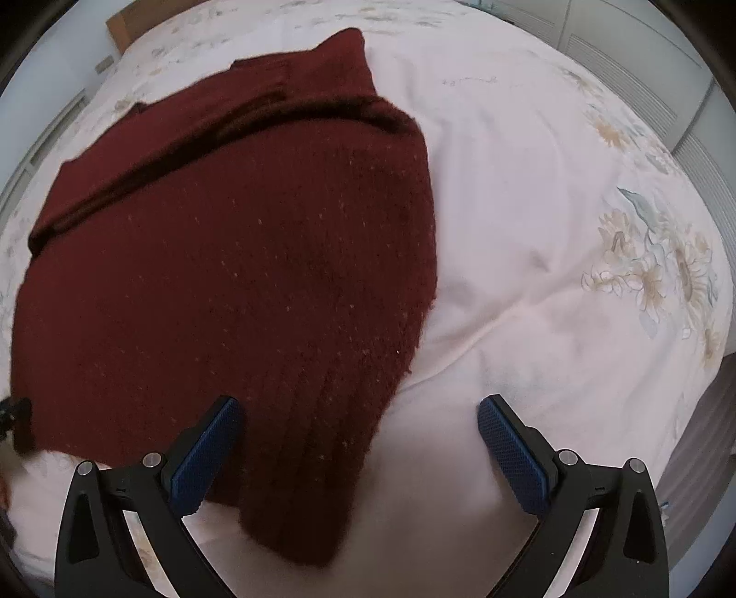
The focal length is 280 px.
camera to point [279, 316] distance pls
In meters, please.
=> I'd estimate 0.121 meters.
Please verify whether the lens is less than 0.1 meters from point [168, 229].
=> no
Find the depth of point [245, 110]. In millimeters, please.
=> Depth: 174 millimeters.
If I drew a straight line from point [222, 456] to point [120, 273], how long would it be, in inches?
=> ~5.7 inches
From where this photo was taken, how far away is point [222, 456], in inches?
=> I'd estimate 3.4 inches.
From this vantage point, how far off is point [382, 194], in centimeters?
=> Depth: 14.0 centimeters.
